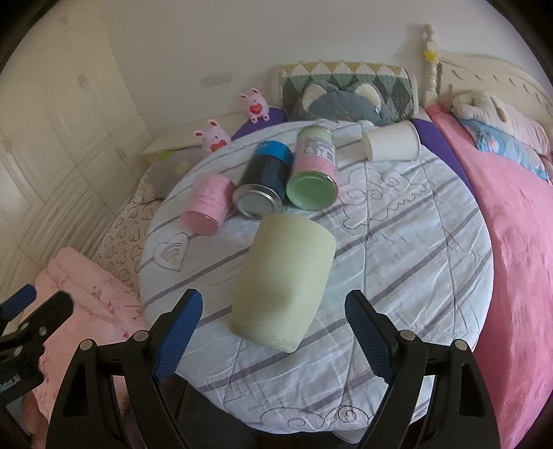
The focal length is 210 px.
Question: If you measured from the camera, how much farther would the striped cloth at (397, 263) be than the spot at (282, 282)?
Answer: 4.7 centimetres

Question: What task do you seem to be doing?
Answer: Picking up or placing an object

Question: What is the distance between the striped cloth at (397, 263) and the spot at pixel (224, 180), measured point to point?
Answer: 23.8 centimetres

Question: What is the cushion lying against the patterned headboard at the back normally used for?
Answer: It is normally used for resting the head or neck on.

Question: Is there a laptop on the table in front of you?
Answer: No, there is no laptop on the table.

